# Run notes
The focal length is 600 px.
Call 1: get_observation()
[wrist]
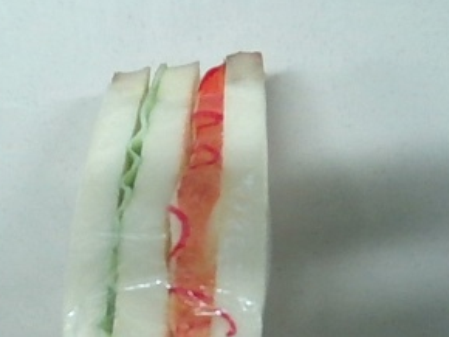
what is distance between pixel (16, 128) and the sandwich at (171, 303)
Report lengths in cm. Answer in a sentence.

As the crow flies, pixel (16, 128) to the sandwich at (171, 303) is 12.2cm.

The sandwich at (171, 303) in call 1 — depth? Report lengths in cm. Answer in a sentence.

From the lens, the sandwich at (171, 303) in call 1 is about 12.6cm away.

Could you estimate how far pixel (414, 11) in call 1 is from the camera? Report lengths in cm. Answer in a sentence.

The estimated depth of pixel (414, 11) in call 1 from the camera is 21.1cm.

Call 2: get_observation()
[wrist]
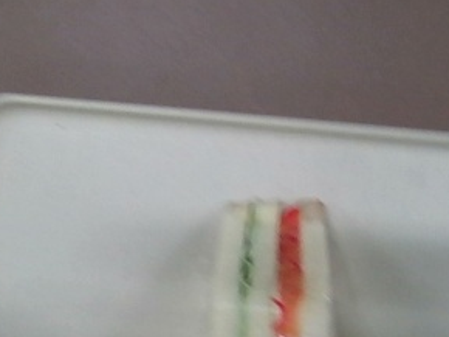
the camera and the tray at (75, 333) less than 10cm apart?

No

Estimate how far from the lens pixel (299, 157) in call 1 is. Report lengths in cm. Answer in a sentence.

The range from the camera to pixel (299, 157) in call 1 is 21.8cm.

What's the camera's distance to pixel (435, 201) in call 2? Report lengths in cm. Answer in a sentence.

The camera is separated from pixel (435, 201) in call 2 by 29.2cm.

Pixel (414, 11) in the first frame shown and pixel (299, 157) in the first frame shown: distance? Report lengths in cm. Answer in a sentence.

The vector from pixel (414, 11) in the first frame shown to pixel (299, 157) in the first frame shown has a length of 6.1cm.

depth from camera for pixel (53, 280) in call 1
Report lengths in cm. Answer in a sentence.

Pixel (53, 280) in call 1 sits 22.8cm from the camera.

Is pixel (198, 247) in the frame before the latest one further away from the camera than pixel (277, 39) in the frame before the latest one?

No

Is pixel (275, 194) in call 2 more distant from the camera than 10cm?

Yes

